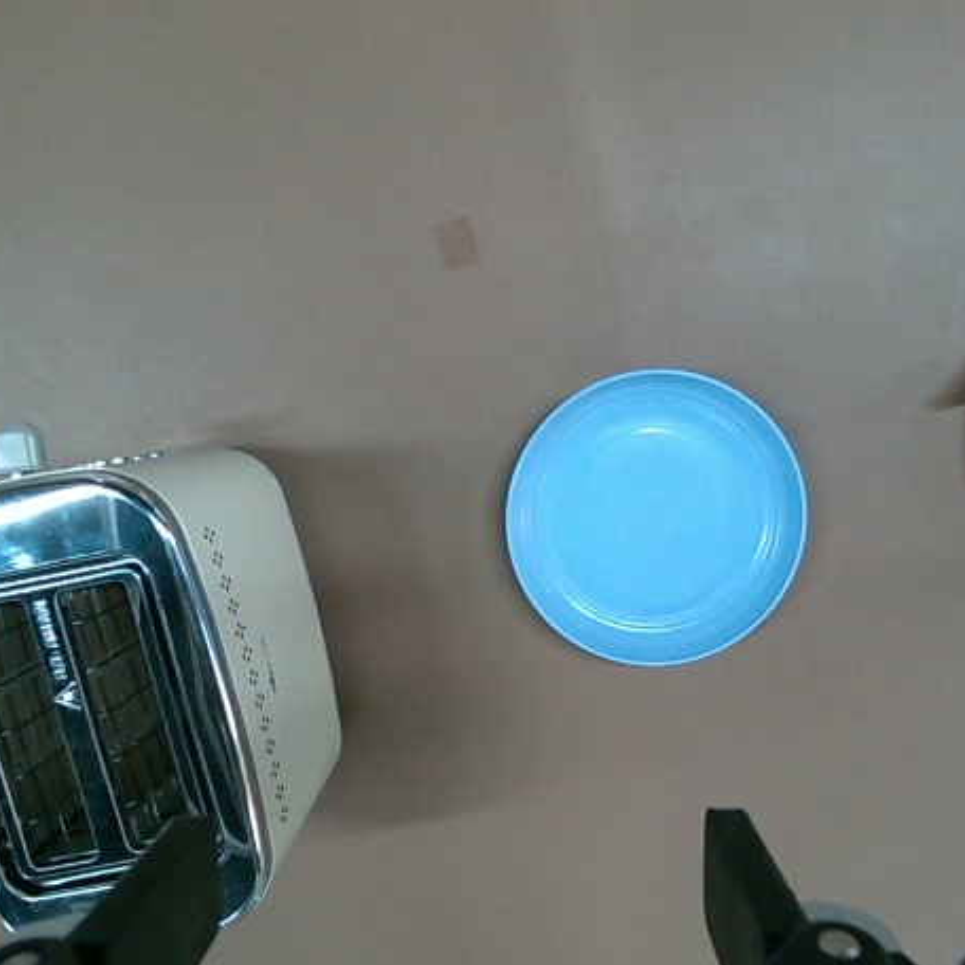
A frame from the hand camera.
Input: Where should a robot be, right or left of the blue plate @ (654, 498), to push it away from the side edge of the picture it's nearest?
Output: Right
Input: Is a right pan the correct fix for the toaster @ (111, 618) being off-centre?
Output: No
